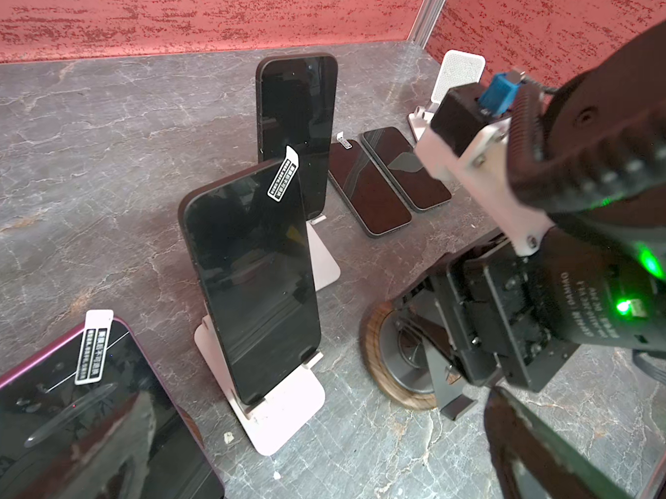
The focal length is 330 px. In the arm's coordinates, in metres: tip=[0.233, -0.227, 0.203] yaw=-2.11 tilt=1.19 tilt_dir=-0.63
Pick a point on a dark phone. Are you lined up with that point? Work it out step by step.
Dark phone: at (253, 282)
Going straight down, the gripper lands at: (253, 480)
Offset right in the image: about -0.020 m
Offset up in the image: about 0.079 m
Image right, in the arm's axes = (cos(yaw), sin(yaw)) = (cos(-2.11), sin(-2.11)) = (-0.513, -0.858)
Image up, in the arm's axes = (-sin(yaw), cos(yaw)) = (0.858, -0.513)
Move = offset right * image right + offset up * image up = -0.020 * (-0.513, -0.858) + 0.079 * (0.858, -0.513) = (0.078, -0.023) m
New position = tip + move = (0.233, -0.227) + (0.078, -0.023) = (0.311, -0.250) m
Length of the move = sqrt(0.078^2 + (-0.023)^2) = 0.081 m
Lined up (within 0.02 m)? 0.081 >= 0.02, so no
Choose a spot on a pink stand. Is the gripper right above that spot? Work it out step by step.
Pink stand: at (289, 409)
Going straight down, the gripper lands at: (253, 480)
Offset right in the image: about 0.022 m
Offset up in the image: about 0.041 m
Image right, in the arm's axes = (cos(yaw), sin(yaw)) = (cos(-2.11), sin(-2.11)) = (-0.513, -0.858)
Image up, in the arm's axes = (-sin(yaw), cos(yaw)) = (0.858, -0.513)
Move = offset right * image right + offset up * image up = 0.022 * (-0.513, -0.858) + 0.041 * (0.858, -0.513) = (0.024, -0.040) m
New position = tip + move = (0.233, -0.227) + (0.024, -0.040) = (0.257, -0.267) m
Length of the move = sqrt(0.024^2 + (-0.040)^2) = 0.047 m
Lined up (within 0.02 m)? 0.047 >= 0.02, so no
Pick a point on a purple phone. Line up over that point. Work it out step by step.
Purple phone: at (69, 435)
Going straight down, the gripper lands at: (253, 480)
Offset right in the image: about -0.089 m
Offset up in the image: about 0.005 m
Image right, in the arm's axes = (cos(yaw), sin(yaw)) = (cos(-2.11), sin(-2.11)) = (-0.513, -0.858)
Image up, in the arm's axes = (-sin(yaw), cos(yaw)) = (0.858, -0.513)
Move = offset right * image right + offset up * image up = -0.089 * (-0.513, -0.858) + 0.005 * (0.858, -0.513) = (0.050, 0.074) m
New position = tip + move = (0.233, -0.227) + (0.050, 0.074) = (0.283, -0.153) m
Length of the move = sqrt(0.050^2 + 0.074^2) = 0.089 m
Already lined up (within 0.02 m)? 0.089 >= 0.02, so no
